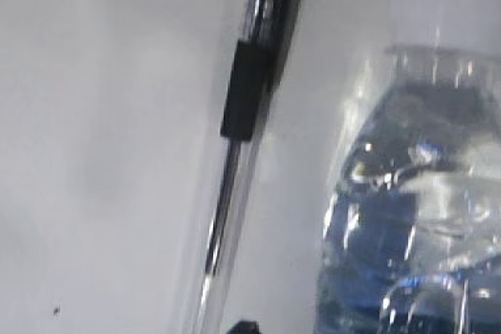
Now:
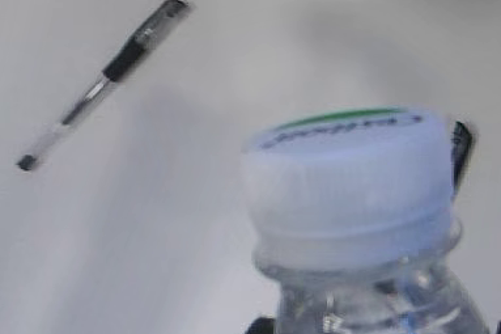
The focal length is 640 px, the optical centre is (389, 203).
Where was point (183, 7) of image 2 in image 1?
out of view
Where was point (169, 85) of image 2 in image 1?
out of view
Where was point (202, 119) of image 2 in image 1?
out of view
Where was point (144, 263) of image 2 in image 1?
out of view
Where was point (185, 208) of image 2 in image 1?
out of view
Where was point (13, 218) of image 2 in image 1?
out of view
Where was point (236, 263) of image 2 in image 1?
out of view
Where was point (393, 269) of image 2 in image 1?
moved
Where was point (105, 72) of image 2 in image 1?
out of view
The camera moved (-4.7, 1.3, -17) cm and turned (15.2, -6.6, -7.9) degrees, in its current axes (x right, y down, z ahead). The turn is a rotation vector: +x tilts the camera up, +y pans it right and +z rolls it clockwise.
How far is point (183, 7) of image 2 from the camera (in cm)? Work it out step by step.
Same point in image 1: out of view, so can't triangulate
Depth ≈ 41.4 cm
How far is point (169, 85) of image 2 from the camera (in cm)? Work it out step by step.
Same point in image 1: out of view, so can't triangulate
Depth ≈ 41.6 cm
